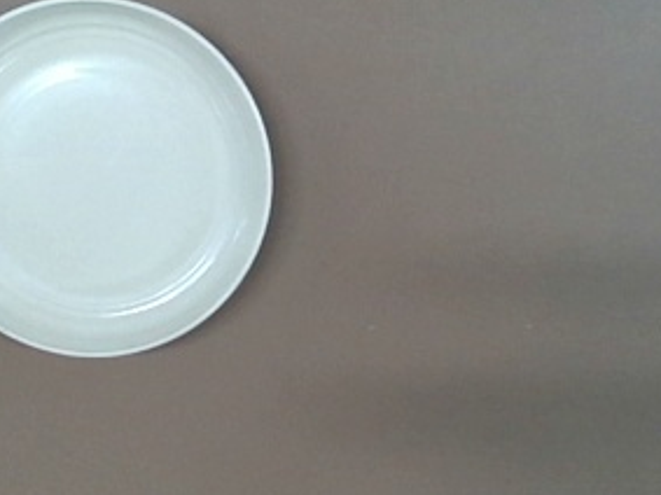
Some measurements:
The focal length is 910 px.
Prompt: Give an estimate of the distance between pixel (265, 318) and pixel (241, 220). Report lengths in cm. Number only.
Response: 6.4

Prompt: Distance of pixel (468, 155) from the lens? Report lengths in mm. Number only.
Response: 524

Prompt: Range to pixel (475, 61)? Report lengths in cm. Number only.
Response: 51.3

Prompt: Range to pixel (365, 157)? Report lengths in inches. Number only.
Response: 20.4

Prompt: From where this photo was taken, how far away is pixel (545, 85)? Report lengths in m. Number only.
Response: 0.521

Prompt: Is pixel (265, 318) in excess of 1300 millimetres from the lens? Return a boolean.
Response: False

